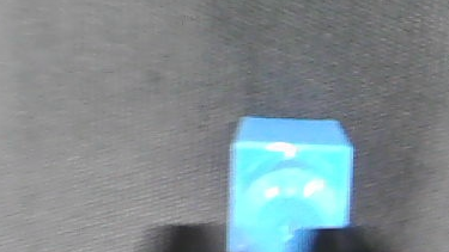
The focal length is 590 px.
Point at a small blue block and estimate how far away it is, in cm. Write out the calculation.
Position in the image: (291, 184)
Opposite edges: (229, 194), (350, 200)
Apparent size = √((350 - 229)² + (200 - 194)²) = 121 px
Physical size ≈ 3.2 cm
Depth = focal length · physical size / apparent size = 590 · 3.2 / 121 = 15.6 cm
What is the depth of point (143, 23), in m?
0.188
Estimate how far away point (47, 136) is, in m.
0.198
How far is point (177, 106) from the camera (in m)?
0.195
